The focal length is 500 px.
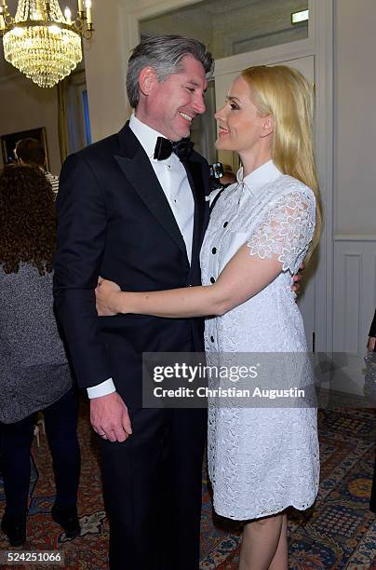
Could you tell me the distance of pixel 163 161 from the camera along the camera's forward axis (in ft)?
5.05

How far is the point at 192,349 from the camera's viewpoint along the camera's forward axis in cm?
158

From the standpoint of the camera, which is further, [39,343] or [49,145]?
[49,145]

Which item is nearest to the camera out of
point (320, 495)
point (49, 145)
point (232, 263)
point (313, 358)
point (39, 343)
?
point (232, 263)

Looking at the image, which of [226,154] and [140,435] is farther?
[226,154]

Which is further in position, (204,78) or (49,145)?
(49,145)

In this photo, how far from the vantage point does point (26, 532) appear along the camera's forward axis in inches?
89.8

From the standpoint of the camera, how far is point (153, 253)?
143 cm

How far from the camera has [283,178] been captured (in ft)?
4.67

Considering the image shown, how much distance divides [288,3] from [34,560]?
160 inches

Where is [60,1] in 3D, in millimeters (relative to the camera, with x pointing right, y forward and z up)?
(-1319, 5164, 2941)

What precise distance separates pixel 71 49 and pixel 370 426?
358 centimetres

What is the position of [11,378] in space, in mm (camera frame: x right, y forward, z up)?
(-711, 2006, -377)

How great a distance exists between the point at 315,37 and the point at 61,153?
4478 millimetres

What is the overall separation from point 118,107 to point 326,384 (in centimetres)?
306

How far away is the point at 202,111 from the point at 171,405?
3.06 ft

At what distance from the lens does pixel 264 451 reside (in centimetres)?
148

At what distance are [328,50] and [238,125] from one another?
7.88 ft

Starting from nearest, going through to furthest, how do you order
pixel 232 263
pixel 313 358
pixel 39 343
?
pixel 232 263, pixel 39 343, pixel 313 358

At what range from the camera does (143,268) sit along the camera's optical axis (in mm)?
1438

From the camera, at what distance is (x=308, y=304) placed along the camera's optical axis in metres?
3.85

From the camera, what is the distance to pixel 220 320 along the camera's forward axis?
150cm

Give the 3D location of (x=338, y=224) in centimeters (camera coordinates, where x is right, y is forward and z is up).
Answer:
(110, 366, 44)
